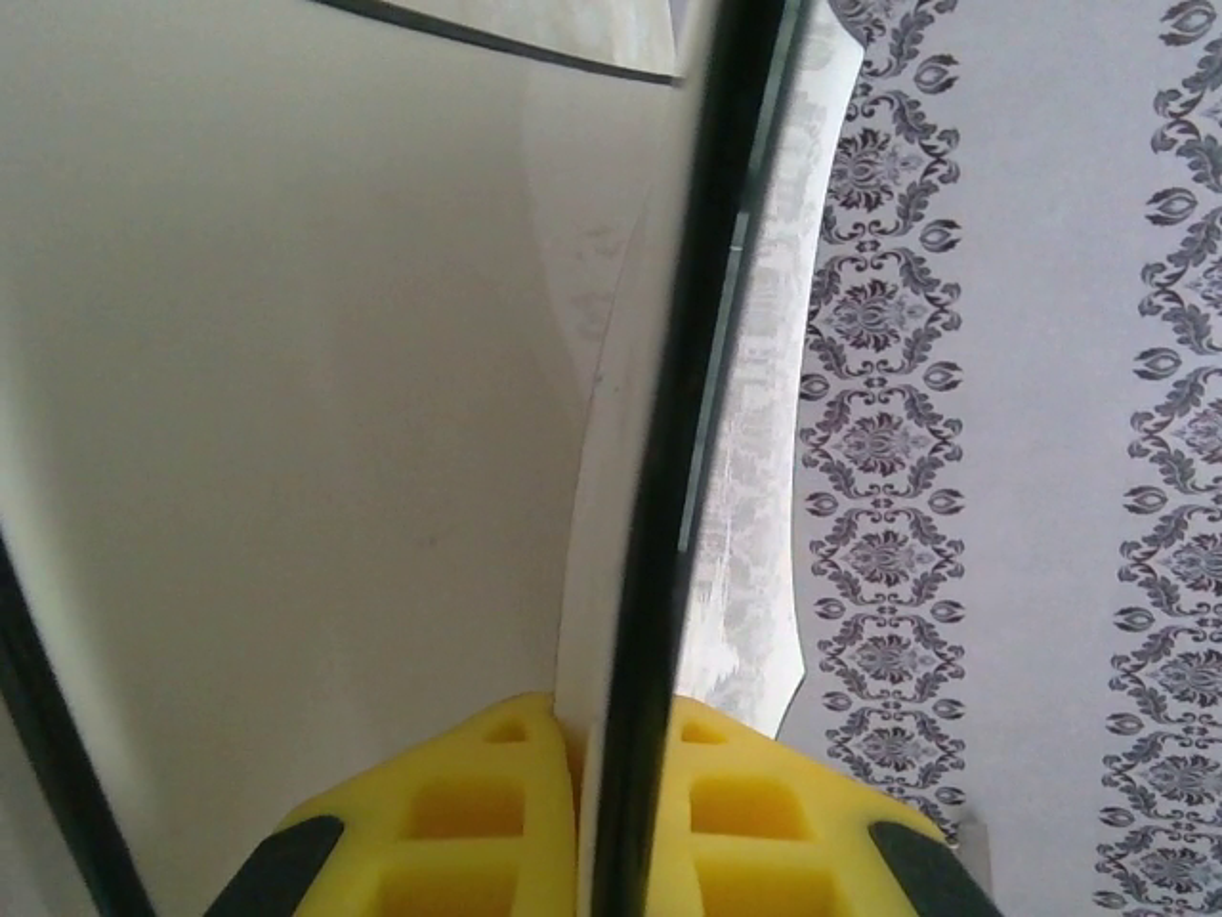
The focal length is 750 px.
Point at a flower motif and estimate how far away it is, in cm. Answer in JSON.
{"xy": [881, 444], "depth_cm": 34.2}
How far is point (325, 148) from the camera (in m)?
0.126
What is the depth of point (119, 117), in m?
0.093
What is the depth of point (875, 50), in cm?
28.3
